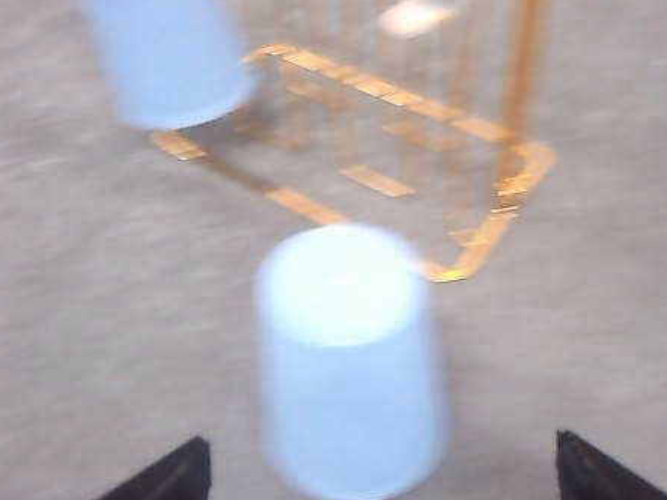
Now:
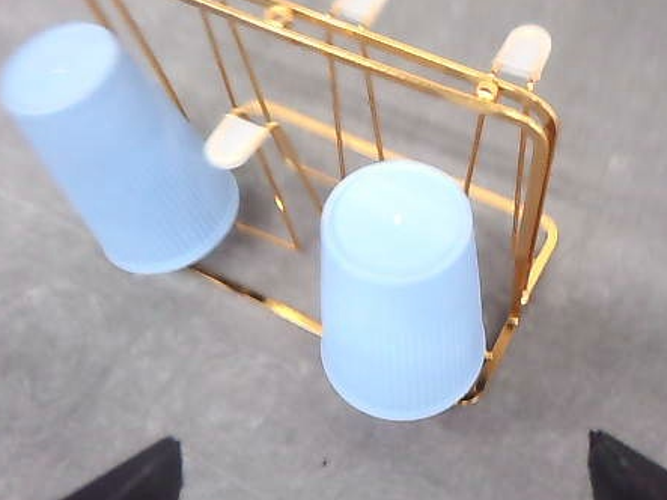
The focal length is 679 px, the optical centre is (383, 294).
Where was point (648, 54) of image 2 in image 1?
[640, 39]
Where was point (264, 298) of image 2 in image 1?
[263, 185]
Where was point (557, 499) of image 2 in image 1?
[536, 367]
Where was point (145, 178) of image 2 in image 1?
[175, 11]
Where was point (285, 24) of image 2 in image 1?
out of view
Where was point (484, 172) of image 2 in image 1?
[484, 109]
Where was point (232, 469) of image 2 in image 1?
[212, 317]
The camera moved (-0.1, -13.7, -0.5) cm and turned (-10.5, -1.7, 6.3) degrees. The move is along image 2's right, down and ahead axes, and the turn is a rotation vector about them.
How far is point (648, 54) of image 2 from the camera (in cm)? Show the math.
In image 1: (640, 39)
Lens distortion: small
Without the rotation = (640, 39) rotated by (10.5, 1.7, -6.3) degrees = (650, -152)
Parallax in y = -152 − 54 = -206 px
Pixels from centre = -152 − 294 = -446 px
Depth = (focal length × move down − pixels from centre × move ahead) ÷ parallax = (679 × (-13.7) − (-446) × (-0.5)) ÷ (-206) = (-9302.3 − 223) ÷ (-206) = -9525.3 ÷ (-206) = 46.2 cm
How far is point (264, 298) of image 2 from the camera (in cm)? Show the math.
In image 1: (263, 185)
Lens distortion: small
Without the rotation = (263, 185) rotated by (10.5, 1.7, -6.3) degrees = (260, 67)
Parallax in y = 67 − 298 = -231 px
Pixels from centre = 67 − 294 = -227 px
Depth = (focal length × move down − pixels from centre × move ahead) ÷ parallax = (679 × (-13.7) − (-227) × (-0.5)) ÷ (-231) = (-9302.3 − 113.5) ÷ (-231) = -9415.8 ÷ (-231) = 40.8 cm
